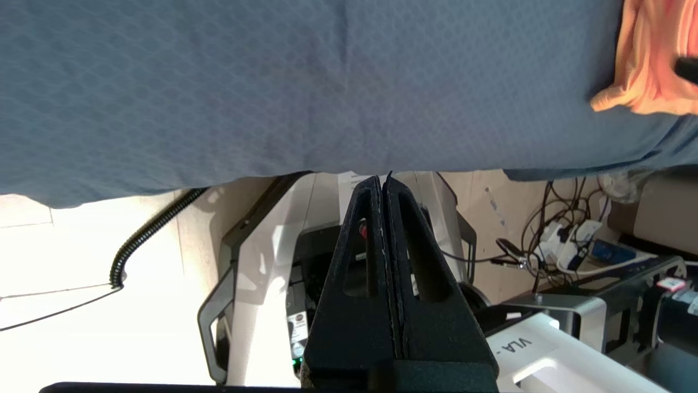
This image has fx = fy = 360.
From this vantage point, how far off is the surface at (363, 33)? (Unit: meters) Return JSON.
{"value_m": 0.196}
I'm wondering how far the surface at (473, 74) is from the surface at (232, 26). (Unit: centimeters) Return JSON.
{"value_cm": 16.0}
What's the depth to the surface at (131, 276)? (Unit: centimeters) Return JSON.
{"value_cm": 70.6}
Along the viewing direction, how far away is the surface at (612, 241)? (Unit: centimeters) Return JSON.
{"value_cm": 140.1}
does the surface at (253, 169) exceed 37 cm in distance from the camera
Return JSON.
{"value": false}
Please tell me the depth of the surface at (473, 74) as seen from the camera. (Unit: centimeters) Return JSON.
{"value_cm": 24.2}
